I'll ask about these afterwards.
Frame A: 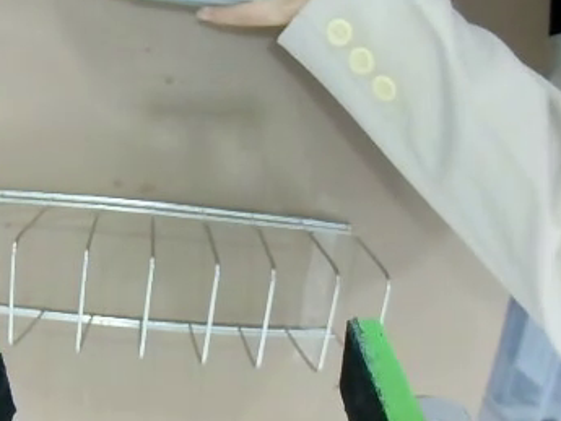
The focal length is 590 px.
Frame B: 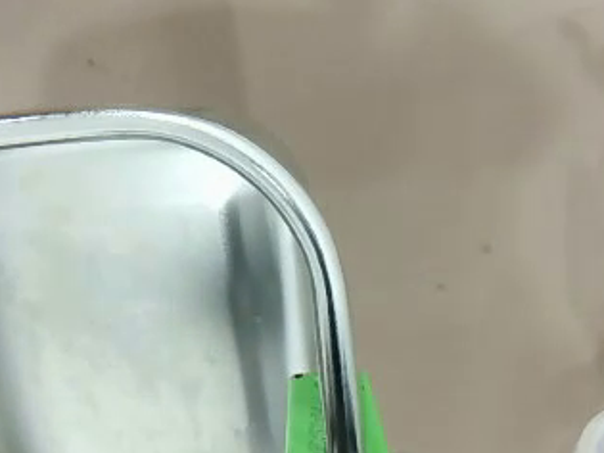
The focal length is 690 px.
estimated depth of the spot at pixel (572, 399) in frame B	0.330 m
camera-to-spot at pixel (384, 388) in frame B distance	0.333 m
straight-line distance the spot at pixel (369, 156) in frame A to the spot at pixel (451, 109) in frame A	0.145 m
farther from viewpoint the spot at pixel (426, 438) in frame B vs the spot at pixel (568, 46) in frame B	The spot at pixel (426, 438) in frame B
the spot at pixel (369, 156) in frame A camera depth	0.444 m
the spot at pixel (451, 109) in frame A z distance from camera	0.301 m
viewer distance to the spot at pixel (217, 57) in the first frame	0.407 m
